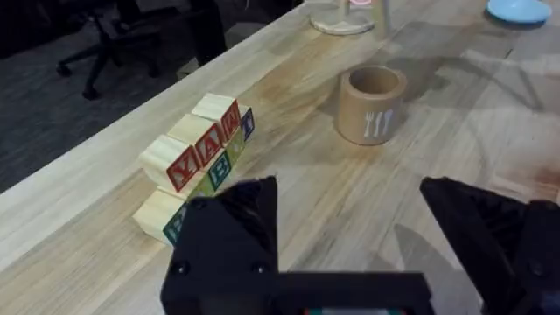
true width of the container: 6 centimetres
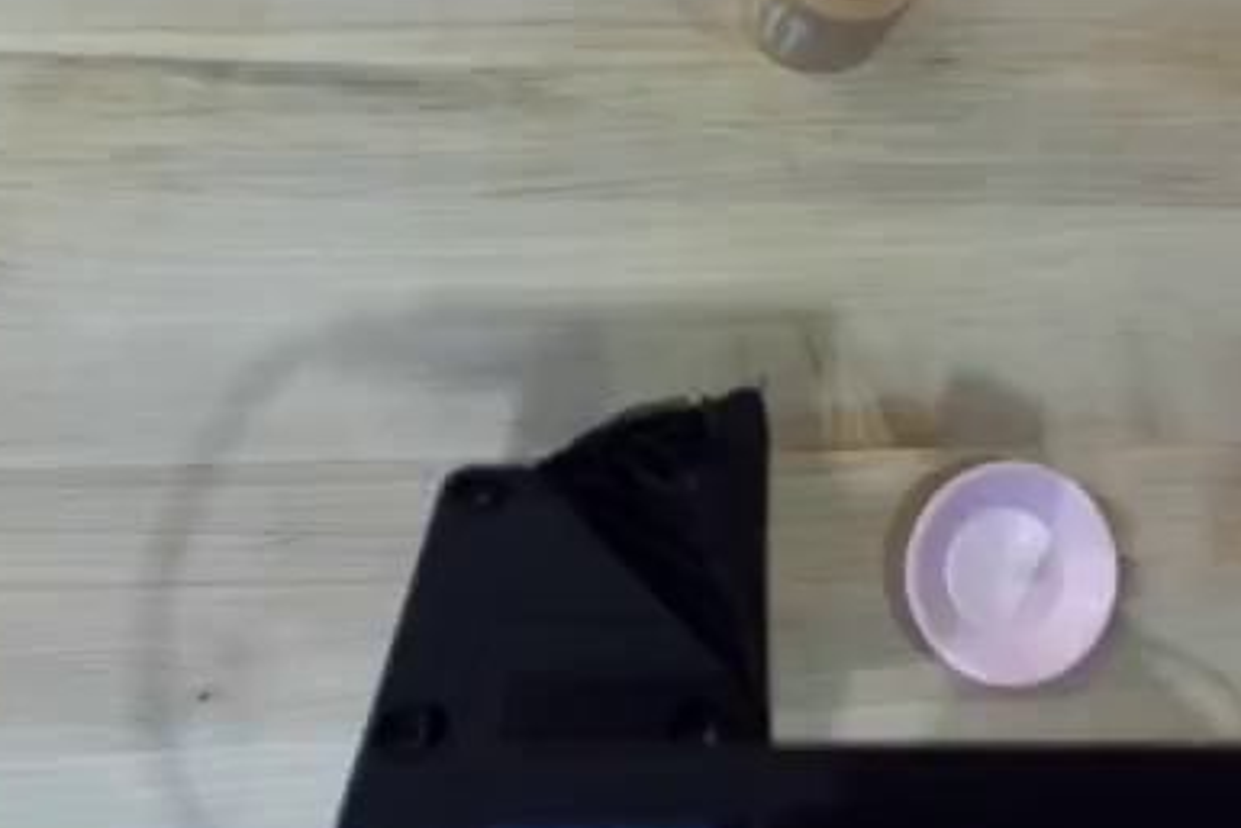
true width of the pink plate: 8 centimetres
